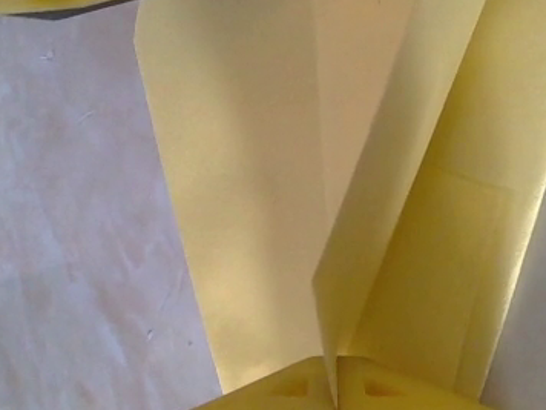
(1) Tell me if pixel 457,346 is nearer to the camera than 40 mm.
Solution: No.
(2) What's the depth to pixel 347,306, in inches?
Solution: 3.7 in.
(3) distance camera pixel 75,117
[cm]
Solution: 17.6 cm.
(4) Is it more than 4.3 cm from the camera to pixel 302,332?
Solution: Yes.
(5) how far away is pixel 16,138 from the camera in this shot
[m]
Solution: 0.212 m.
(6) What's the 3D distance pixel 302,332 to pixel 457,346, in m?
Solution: 0.030 m.
